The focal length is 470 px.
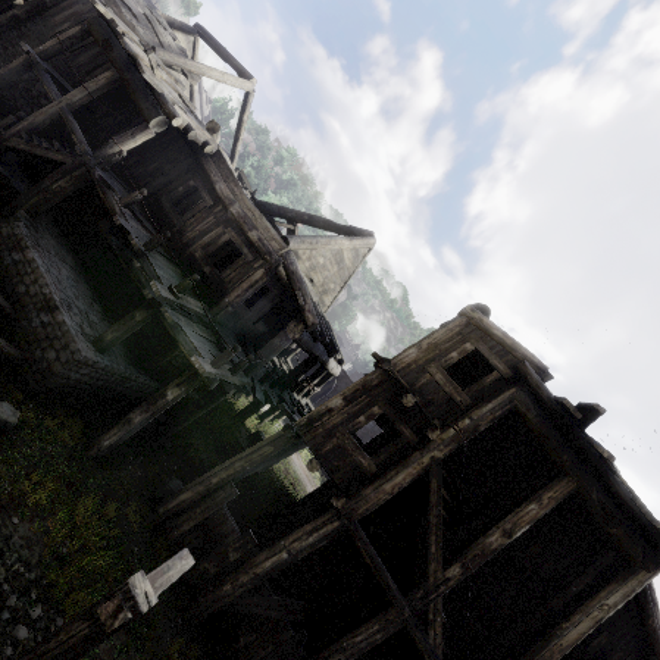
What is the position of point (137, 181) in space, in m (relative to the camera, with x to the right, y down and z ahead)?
(-6.36, -4.89, 14.92)

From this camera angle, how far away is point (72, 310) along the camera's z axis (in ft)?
38.0

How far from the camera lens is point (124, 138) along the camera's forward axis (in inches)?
501

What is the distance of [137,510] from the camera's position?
36.2 feet

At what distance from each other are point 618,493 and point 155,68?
51.1 feet

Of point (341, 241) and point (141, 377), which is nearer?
point (141, 377)

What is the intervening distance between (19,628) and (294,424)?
6.42m

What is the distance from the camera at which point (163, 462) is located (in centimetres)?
1318

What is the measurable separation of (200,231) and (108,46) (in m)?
6.17

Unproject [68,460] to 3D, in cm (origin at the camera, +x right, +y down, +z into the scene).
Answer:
(-586, 290, 1024)

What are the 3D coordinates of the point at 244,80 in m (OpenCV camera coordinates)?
(-3.76, -10.88, 19.88)

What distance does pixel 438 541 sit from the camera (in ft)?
36.1

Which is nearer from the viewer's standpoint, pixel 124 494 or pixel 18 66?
pixel 124 494

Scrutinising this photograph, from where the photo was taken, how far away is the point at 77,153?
13216 mm

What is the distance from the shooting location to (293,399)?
65.8 ft

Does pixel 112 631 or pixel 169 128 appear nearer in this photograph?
pixel 112 631

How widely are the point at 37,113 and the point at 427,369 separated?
1327 cm

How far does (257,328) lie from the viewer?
17109mm

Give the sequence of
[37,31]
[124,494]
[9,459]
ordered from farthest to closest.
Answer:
1. [37,31]
2. [124,494]
3. [9,459]

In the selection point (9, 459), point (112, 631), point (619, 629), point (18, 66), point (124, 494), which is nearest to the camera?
point (112, 631)

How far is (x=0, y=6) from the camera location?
20421 mm

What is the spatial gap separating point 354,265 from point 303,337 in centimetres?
618

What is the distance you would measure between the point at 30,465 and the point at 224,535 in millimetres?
4610
